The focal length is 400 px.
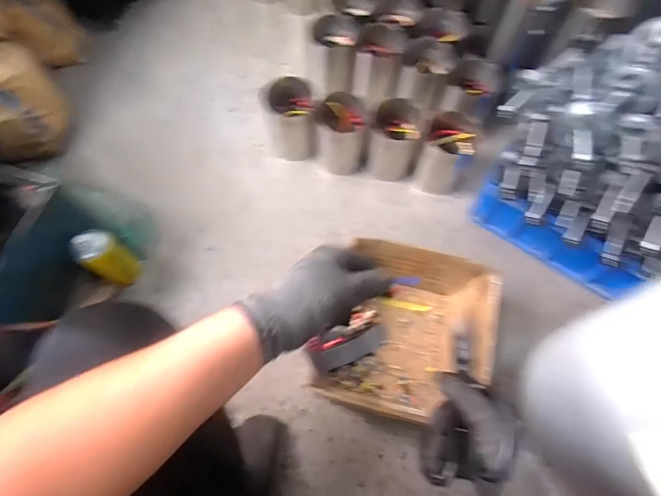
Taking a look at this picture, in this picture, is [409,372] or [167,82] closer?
[409,372]

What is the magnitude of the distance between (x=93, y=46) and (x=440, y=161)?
3.125ft

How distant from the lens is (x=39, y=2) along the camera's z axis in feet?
3.43

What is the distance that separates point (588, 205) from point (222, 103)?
2.876 ft

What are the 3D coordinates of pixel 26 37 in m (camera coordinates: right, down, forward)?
(-0.717, -0.497, 0.939)

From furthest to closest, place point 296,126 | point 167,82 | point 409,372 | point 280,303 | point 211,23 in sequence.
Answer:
point 211,23
point 167,82
point 296,126
point 409,372
point 280,303

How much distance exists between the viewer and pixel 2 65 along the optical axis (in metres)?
0.91

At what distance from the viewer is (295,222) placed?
97.8 centimetres

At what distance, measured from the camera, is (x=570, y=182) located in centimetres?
64.8

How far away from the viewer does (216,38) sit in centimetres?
119.7

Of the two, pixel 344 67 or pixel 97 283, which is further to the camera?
pixel 344 67

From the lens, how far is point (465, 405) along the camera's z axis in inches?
15.43

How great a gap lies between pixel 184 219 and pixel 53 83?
482mm

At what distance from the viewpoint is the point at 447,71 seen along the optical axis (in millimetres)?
985

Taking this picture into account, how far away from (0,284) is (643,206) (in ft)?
3.44

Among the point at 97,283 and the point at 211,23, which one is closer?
the point at 97,283

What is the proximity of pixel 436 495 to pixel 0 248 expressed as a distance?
82.7 centimetres

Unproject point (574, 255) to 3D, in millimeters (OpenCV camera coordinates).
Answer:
(524, 17, 856)

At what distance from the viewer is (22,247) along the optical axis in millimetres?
632

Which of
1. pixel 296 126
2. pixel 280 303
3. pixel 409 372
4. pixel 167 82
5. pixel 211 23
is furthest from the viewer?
pixel 211 23

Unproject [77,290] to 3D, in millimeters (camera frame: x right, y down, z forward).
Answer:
(-515, 86, 813)

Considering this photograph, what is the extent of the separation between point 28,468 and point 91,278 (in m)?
0.66

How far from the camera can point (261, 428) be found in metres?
0.73
